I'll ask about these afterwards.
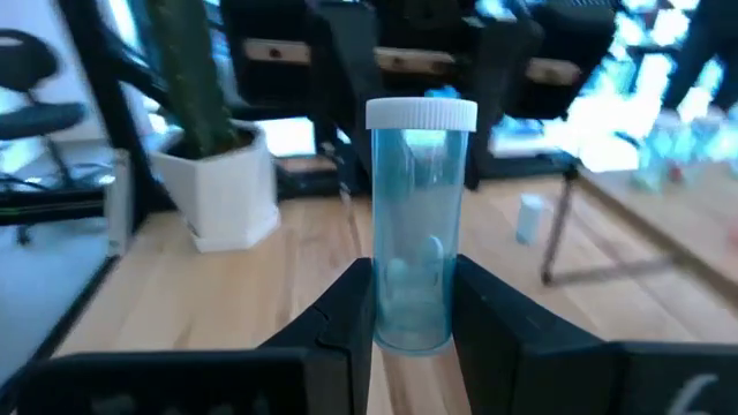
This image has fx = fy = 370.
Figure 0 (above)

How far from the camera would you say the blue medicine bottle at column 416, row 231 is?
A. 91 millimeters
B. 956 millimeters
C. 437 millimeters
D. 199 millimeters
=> A.
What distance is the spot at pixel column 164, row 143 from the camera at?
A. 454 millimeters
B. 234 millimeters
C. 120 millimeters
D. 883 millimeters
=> A.
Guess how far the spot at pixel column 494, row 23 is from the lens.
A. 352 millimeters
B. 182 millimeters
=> B.
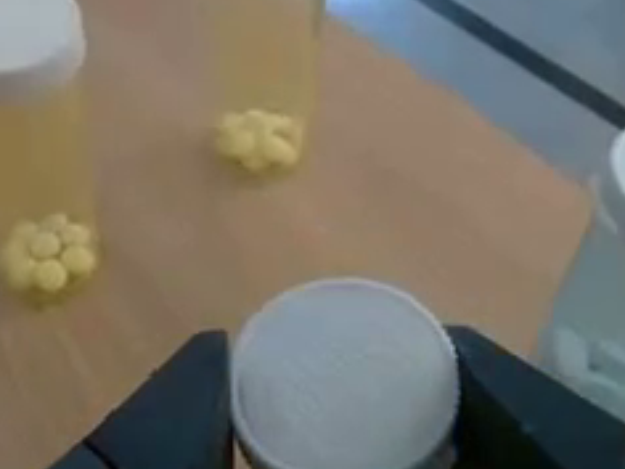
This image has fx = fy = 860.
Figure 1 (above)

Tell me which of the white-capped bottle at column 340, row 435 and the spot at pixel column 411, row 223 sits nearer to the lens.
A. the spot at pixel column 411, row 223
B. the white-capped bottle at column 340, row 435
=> B.
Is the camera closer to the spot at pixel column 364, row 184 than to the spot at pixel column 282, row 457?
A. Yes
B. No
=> B.
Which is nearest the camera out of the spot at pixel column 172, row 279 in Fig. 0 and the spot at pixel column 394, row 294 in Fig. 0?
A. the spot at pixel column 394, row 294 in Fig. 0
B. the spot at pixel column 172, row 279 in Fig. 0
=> A.
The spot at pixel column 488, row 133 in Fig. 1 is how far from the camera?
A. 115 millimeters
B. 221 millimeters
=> B.
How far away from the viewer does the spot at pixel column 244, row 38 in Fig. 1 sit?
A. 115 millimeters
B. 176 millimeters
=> B.
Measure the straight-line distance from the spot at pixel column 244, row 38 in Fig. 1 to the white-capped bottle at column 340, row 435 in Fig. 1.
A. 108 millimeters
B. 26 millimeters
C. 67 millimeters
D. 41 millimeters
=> A.
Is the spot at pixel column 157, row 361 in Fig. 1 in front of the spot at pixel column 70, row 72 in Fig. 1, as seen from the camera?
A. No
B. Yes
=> A.
